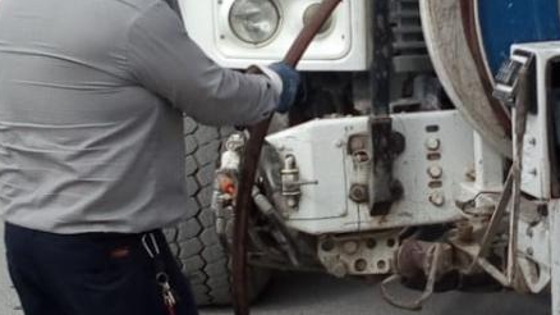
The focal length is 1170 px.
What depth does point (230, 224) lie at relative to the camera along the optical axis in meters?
4.19

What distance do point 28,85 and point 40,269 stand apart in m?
0.46

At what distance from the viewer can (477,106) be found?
360cm

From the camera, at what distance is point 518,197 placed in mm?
3414

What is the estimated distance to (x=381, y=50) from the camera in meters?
3.83

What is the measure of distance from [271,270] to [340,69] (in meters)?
1.87

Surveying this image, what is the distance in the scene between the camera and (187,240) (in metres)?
4.98

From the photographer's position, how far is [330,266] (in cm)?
401

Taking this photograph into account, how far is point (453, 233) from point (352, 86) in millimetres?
679

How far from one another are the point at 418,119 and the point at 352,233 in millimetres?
456

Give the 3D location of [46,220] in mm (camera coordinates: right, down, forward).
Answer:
(-570, 154, 2872)

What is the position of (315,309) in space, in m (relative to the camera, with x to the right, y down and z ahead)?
(0.16, 0.71, 5.46)

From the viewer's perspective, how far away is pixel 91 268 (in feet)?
9.36

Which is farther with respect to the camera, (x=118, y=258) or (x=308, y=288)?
(x=308, y=288)

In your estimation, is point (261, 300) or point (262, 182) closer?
point (262, 182)

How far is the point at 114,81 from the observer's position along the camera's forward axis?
2786mm

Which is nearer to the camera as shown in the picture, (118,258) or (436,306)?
(118,258)

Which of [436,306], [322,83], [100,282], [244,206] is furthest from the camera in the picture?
[436,306]

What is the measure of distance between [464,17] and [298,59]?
1.83 feet

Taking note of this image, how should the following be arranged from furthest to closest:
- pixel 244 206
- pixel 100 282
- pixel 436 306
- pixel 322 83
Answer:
pixel 436 306, pixel 322 83, pixel 244 206, pixel 100 282

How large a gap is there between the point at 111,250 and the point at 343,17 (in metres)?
1.42

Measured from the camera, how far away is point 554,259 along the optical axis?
323 centimetres

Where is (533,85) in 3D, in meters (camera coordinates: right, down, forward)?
(0.70, -0.20, 3.21)
